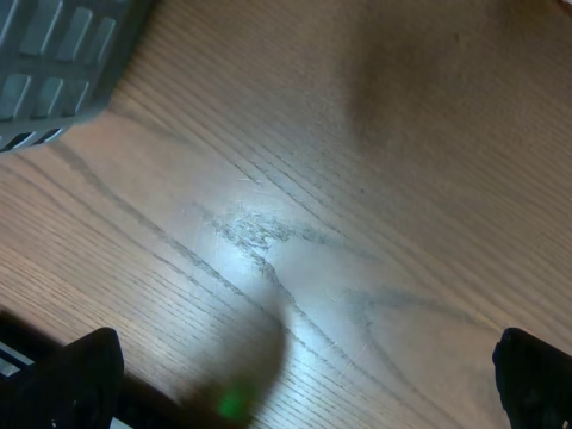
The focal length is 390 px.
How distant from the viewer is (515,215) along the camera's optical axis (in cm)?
24.0

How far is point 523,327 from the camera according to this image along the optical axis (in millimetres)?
254

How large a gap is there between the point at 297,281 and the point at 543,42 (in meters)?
0.21

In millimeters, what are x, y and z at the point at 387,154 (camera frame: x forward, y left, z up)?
(244, -65, 38)

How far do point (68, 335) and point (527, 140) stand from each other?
0.36 meters

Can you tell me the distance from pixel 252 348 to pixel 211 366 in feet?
0.12

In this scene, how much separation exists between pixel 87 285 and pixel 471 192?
0.28 m

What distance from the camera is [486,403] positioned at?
27.0cm

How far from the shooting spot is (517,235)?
0.794 feet

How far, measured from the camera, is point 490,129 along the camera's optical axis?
9.11 inches

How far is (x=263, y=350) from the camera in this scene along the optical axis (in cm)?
28.9

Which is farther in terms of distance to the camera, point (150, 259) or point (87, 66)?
point (150, 259)

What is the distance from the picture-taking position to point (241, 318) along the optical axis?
28.6 cm

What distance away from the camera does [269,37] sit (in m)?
0.24

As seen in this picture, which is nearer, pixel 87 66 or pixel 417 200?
pixel 87 66

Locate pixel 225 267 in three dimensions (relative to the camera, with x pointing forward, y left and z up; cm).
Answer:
(27.9, 4.2, -3.8)

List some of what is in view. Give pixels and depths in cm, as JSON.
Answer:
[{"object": "grey basket", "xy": [17, 60], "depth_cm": 16.1}]

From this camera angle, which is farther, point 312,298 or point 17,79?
point 312,298
